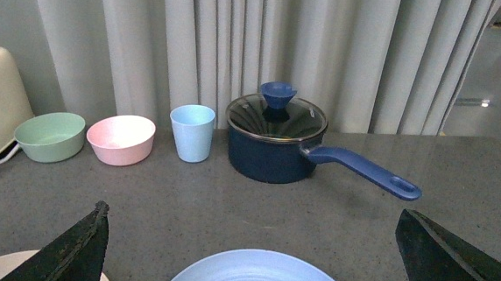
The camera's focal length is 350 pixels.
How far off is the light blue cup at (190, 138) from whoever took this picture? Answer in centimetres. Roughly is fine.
58cm
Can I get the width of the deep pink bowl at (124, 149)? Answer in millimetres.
111mm
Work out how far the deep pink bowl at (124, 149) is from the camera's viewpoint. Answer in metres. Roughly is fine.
0.57m
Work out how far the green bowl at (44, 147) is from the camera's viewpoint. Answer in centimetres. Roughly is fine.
58cm
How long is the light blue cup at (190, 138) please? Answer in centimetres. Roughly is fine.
10cm
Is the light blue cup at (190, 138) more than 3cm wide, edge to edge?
Yes
